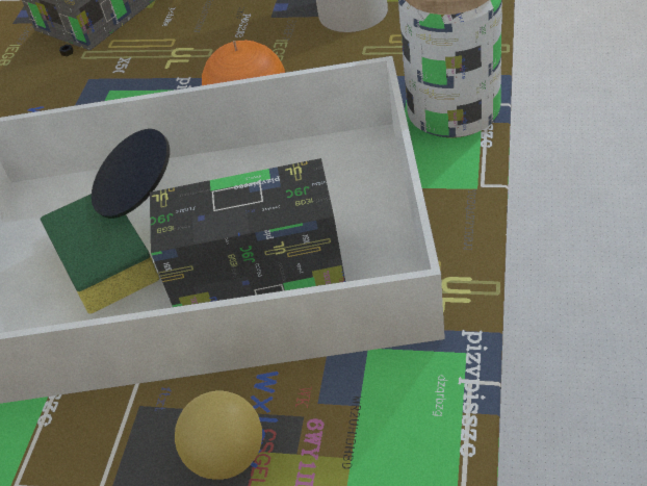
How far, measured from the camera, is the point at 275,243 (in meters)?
0.682

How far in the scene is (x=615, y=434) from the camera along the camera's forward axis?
147.8 cm

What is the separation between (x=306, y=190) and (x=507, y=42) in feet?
1.145

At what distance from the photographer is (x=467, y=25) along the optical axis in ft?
2.449

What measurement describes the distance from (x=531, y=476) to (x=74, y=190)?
36.19 inches

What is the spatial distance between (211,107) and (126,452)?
0.326m

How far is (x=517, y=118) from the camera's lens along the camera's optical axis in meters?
2.036

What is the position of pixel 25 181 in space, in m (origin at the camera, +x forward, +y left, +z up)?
(0.874, 0.285, 0.059)

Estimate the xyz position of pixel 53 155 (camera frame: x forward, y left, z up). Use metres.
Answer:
(0.856, 0.252, 0.082)

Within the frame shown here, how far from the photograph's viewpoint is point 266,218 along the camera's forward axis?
0.679 m

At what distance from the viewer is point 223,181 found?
713mm

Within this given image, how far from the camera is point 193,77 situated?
95.8cm

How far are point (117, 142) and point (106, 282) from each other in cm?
17.3

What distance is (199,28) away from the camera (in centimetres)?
101.9

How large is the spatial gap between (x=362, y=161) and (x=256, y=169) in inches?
3.86

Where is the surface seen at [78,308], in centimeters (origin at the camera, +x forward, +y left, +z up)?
(75.4, 20.2, -5.4)

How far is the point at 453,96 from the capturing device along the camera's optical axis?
31.40 inches
